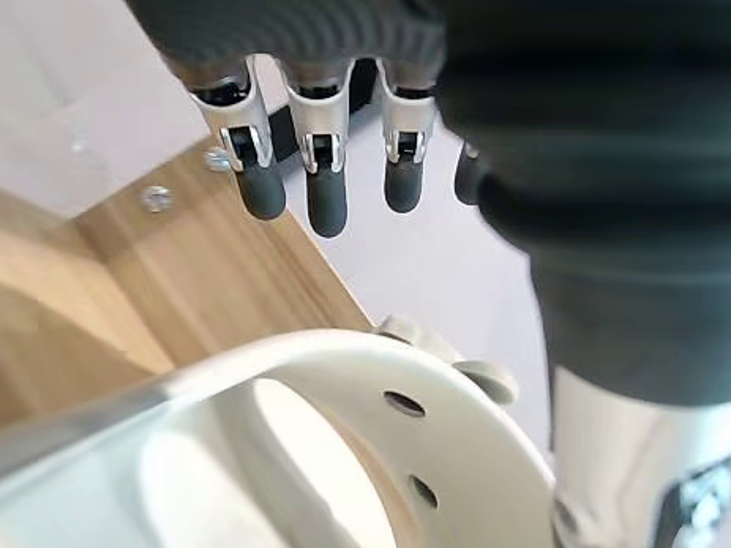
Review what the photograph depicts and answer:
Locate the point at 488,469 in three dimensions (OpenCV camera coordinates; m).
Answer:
(0.025, 0.040, 0.096)

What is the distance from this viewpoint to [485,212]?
5.8 centimetres

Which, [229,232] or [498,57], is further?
[229,232]

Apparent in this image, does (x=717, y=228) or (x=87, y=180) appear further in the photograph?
(x=87, y=180)

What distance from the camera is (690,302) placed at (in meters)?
0.04

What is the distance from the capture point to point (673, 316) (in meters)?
0.04

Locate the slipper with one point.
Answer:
(357, 529)

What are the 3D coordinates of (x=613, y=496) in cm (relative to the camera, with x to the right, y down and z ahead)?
(3.0, 2.7, 5.8)

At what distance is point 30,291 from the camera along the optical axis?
11.0cm

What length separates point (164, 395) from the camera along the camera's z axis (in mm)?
97

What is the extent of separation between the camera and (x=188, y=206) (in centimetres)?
14.3

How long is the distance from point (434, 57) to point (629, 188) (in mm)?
31

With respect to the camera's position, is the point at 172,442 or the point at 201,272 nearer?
the point at 172,442

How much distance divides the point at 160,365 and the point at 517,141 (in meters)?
0.11

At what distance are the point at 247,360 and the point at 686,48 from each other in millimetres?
89

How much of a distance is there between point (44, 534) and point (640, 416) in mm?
94

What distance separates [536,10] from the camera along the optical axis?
44mm

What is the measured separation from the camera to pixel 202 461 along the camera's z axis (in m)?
0.10
